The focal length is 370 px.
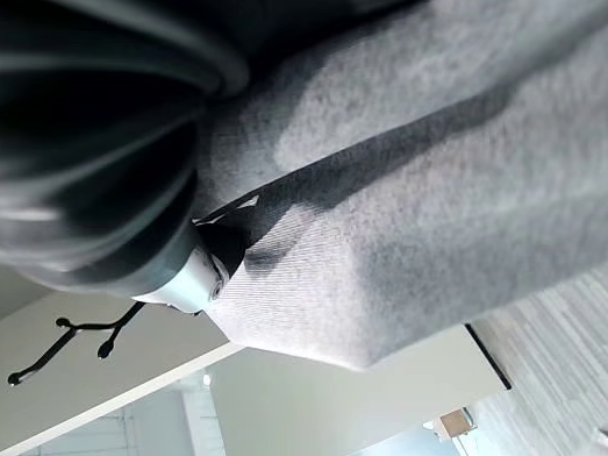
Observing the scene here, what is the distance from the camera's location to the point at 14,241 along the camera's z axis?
5.3 cm

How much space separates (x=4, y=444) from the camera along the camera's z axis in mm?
732

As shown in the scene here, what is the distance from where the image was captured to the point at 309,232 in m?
0.10

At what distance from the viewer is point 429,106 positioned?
0.276 feet

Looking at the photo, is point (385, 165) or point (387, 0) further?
point (385, 165)

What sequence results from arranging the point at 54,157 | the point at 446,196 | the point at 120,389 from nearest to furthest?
the point at 54,157 < the point at 446,196 < the point at 120,389

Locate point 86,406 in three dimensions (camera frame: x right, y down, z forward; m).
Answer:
(-0.468, 0.385, 0.745)

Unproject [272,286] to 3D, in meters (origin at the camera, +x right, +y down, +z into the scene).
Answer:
(-0.010, 0.018, 0.113)

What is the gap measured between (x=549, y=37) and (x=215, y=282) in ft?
0.31

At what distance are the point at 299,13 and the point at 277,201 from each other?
53 millimetres

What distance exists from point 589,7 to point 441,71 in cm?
2.6

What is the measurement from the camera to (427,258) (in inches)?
4.09

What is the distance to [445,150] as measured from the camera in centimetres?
9.3

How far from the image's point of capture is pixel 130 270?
7.2cm

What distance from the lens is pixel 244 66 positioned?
0.221 feet

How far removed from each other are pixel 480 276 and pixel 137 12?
0.322 ft

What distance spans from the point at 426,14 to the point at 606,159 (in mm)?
54

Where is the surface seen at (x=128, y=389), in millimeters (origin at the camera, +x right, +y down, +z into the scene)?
(-376, 345, 748)

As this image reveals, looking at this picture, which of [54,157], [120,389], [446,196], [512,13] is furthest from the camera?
[120,389]

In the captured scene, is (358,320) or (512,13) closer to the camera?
(512,13)

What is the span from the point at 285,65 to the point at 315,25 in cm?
1.0

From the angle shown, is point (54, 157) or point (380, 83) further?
point (380, 83)

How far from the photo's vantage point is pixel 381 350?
11.2 cm
